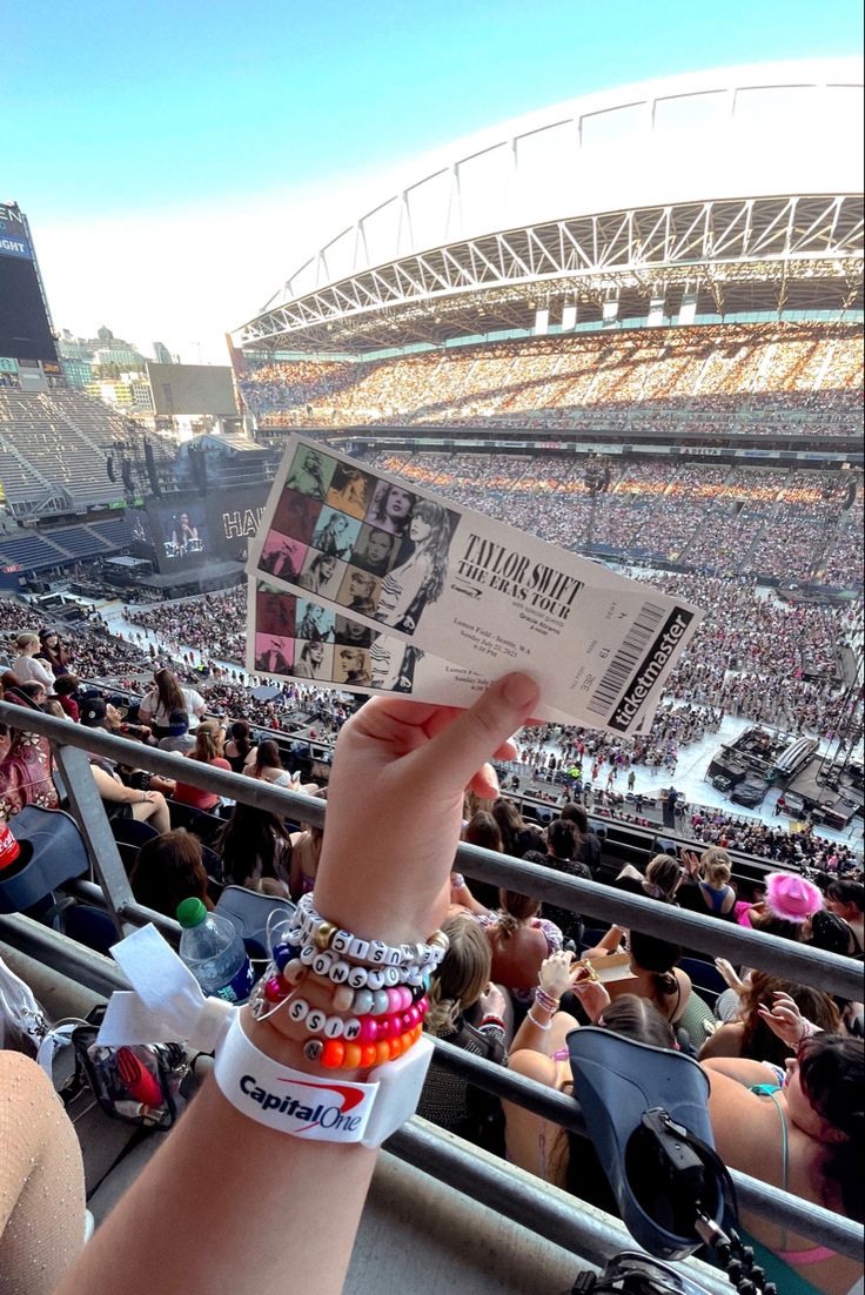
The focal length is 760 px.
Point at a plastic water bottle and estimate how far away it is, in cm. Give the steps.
Position in the image: (214, 952)
Edges: (185, 900), (241, 1001)
Apparent size = sqrt((241 - 185)**2 + (1001 - 900)**2) = 115 px
Actual size ~ 9.9 cm
Depth = focal length * actual size / apparent size = 760 * 9.9 / 115 = 65.4 cm
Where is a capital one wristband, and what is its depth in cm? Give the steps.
Position in the image: (320, 1092)
Edges: (214, 1077), (416, 1105)
Apparent size = sqrt((416 - 214)**2 + (1105 - 1077)**2) = 204 px
Actual size ~ 7.2 cm
Depth = focal length * actual size / apparent size = 760 * 7.2 / 204 = 26.8 cm
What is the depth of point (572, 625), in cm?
35.4
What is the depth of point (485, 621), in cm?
35.9
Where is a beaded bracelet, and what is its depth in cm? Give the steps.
Position in the image: (366, 947)
Edges: (293, 924), (441, 960)
Apparent size = sqrt((441 - 293)**2 + (960 - 924)**2) = 152 px
Actual size ~ 5.8 cm
Depth = focal length * actual size / apparent size = 760 * 5.8 / 152 = 29.0 cm
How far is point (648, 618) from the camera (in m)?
0.354
